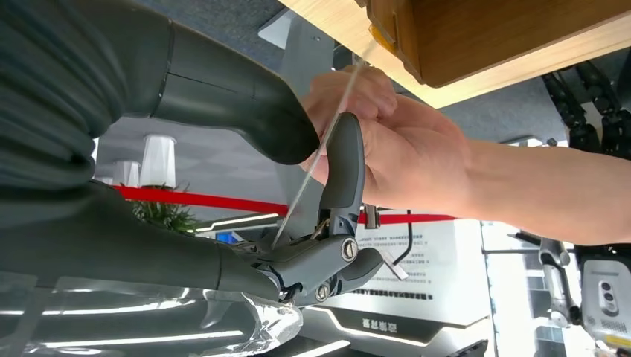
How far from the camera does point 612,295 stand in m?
1.328

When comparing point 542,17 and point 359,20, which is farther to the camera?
point 359,20

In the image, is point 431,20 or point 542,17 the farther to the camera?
point 431,20

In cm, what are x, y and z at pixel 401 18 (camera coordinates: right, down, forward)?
(5.1, -9.6, 18.8)

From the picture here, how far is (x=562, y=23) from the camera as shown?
5.66 inches

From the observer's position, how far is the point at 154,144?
9.555 feet

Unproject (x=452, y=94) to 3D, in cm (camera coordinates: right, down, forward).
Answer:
(22.0, -14.2, 51.1)

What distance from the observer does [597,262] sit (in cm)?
138.4

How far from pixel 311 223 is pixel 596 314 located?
131.8cm

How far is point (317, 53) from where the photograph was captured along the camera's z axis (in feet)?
4.925

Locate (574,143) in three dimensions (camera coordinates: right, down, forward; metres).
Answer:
(1.446, -0.215, 1.762)

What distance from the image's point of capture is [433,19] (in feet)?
0.633

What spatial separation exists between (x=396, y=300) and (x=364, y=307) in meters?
0.592

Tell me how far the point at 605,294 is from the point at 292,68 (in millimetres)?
1657

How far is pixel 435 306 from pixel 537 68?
5.359 metres

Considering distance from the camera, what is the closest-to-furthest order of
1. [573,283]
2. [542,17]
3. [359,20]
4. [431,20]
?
1. [542,17]
2. [431,20]
3. [359,20]
4. [573,283]

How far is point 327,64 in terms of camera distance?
154.0cm

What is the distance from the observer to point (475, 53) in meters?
0.172

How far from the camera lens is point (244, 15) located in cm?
156.1

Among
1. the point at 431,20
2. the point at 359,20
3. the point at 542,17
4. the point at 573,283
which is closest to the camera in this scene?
the point at 542,17

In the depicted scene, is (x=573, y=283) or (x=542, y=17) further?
(x=573, y=283)

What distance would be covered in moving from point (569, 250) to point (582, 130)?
2.161ft

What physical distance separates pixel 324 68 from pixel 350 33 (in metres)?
1.221
